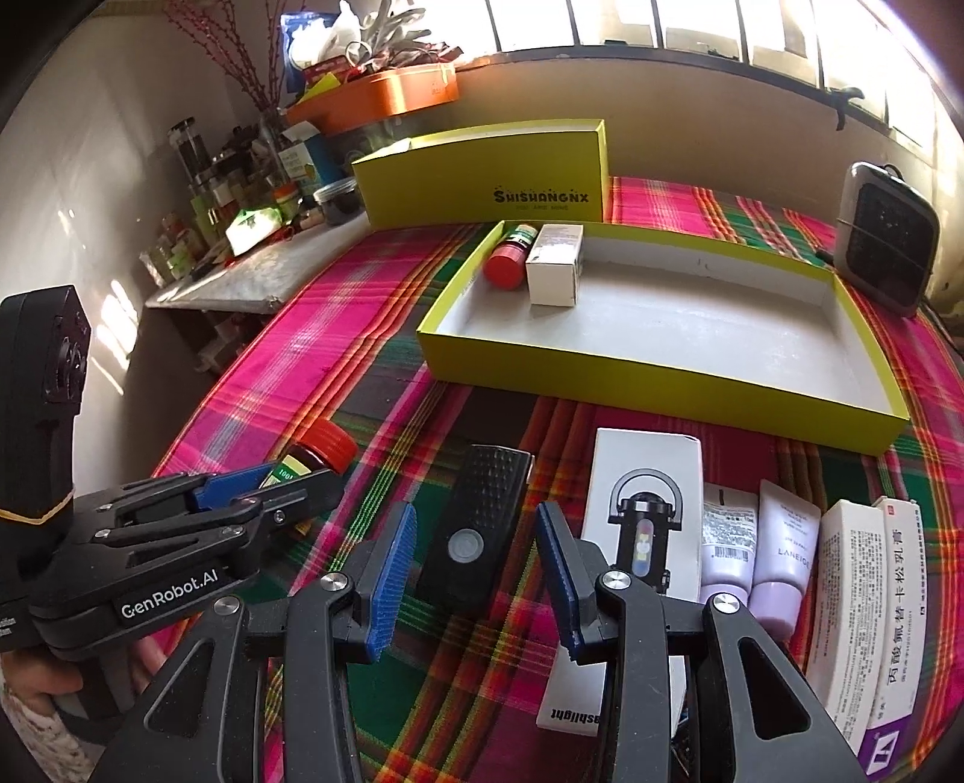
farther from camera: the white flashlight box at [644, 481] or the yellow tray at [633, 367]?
the yellow tray

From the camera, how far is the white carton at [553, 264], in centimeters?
approximately 20.8 centimeters

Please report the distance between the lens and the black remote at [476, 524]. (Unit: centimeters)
approximately 12.9 centimeters

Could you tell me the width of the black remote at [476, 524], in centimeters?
approximately 2.8 centimeters

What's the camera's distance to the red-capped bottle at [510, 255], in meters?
approximately 0.231 meters

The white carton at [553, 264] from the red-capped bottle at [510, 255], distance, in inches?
approximately 1.4 inches

